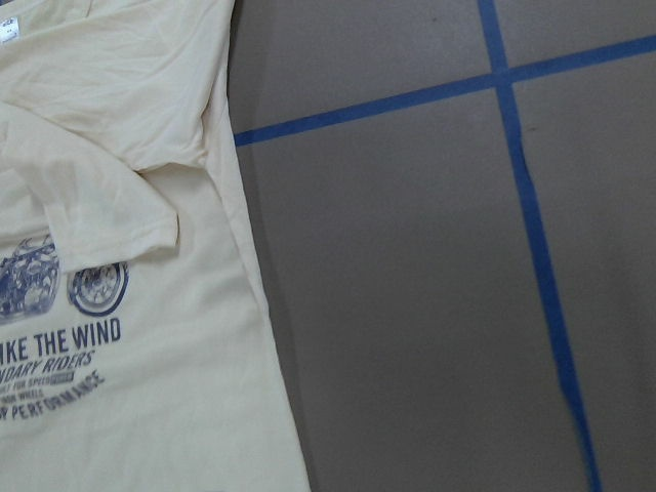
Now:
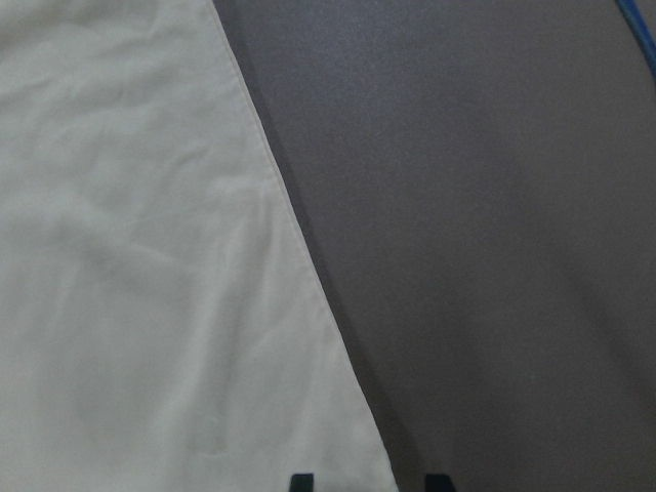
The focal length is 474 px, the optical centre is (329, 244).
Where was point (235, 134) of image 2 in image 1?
[287, 473]
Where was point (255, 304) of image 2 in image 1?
out of view
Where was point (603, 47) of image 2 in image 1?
[551, 459]
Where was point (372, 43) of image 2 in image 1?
[383, 421]
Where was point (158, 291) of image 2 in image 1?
out of view
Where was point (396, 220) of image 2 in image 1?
out of view
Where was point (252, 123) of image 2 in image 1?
[298, 467]
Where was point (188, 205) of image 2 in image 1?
out of view
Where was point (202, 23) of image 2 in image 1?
[273, 382]
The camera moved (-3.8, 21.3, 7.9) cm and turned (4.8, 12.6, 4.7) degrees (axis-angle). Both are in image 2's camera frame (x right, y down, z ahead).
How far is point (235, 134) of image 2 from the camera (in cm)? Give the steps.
In image 1: (287, 473)
Lens distortion: small
With the camera's turn undone = (287, 473) rotated by (-4.8, -12.6, -4.7) degrees = (196, 543)
Shift in y = 543 - 134 = 409 px
Pixels from centre = 543 - 244 = 299 px
Depth = (focal length × move down - pixels from centre × move ahead) / shift = (474 × 21.3 - 299 × 7.9) / 409 = (10096.2 - 2362.1) / 409 = 7734.1 / 409 = 18.9 cm
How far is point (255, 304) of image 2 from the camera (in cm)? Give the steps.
In image 1: out of view, so can't triangulate
Depth by eye ≈ 17.3 cm
